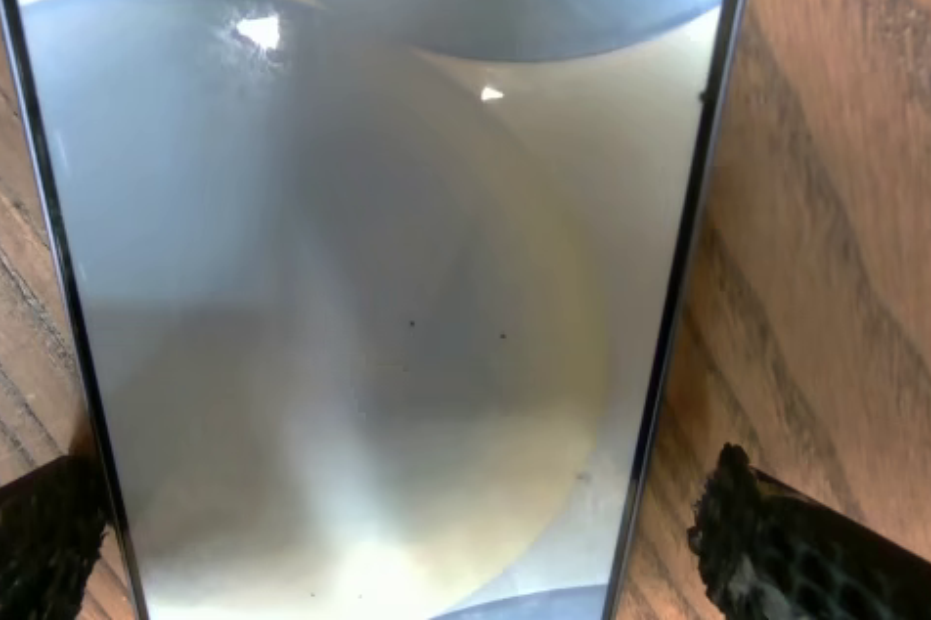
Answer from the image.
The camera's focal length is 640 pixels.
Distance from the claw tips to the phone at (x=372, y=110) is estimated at 5.6 centimetres.
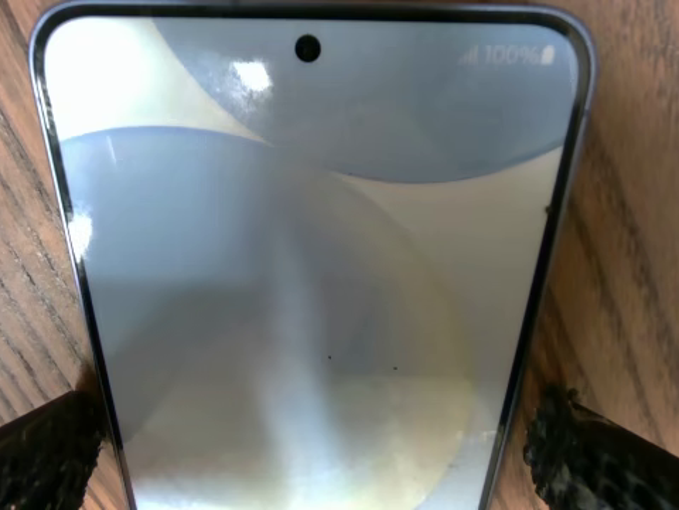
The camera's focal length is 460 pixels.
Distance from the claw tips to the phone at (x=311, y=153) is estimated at 5.5 centimetres.
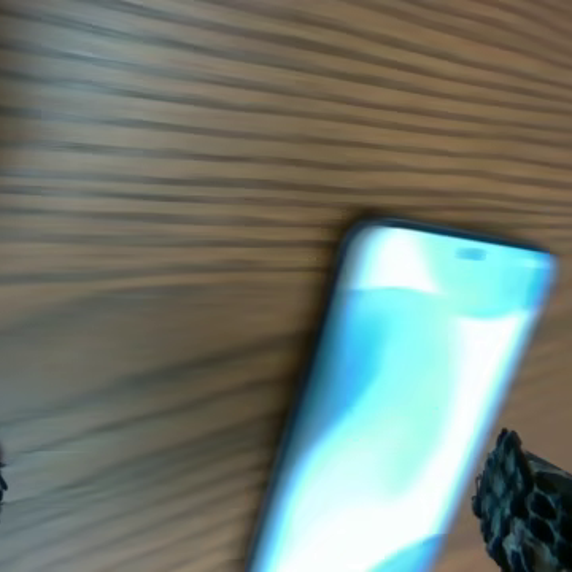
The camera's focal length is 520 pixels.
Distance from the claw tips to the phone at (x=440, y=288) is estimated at 6.8 centimetres.
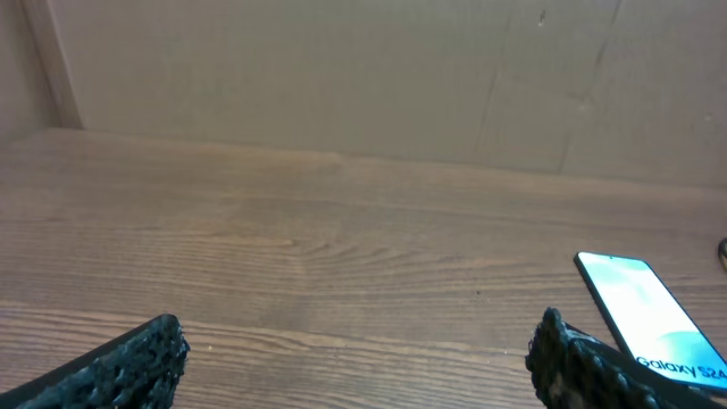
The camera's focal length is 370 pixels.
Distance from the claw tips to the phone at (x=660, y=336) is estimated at 34.6 centimetres.
